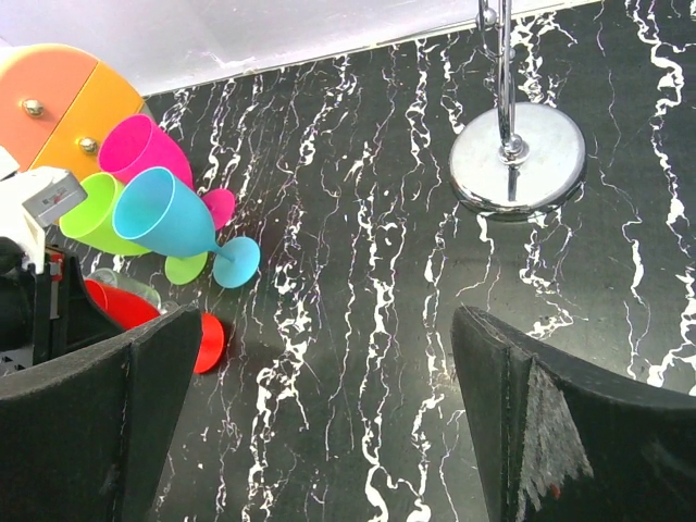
<question>I'm curious how wide the blue cup near <179, 225> is. No need to be exact.</question>
<answer>~105 mm.</answer>
<question>Estimate the distance between the camera and the green cup near <88, 225>. No need to be exact.</question>
<answer>~497 mm.</answer>
<question>How far are the blue cup near <179, 225> and the green cup near <88, 225> from each other? No need to be exact.</question>
<answer>~143 mm.</answer>
